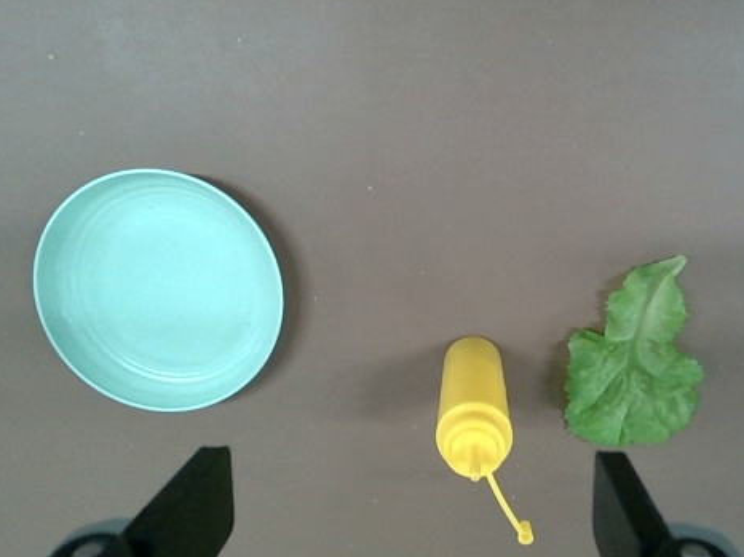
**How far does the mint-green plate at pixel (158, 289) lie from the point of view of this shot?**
Around 19.9 inches.

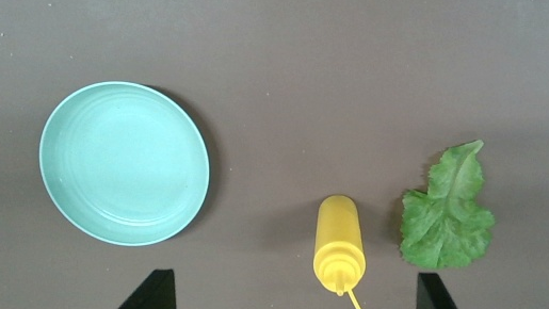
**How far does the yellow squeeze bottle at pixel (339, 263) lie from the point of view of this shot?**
Around 14.2 inches.

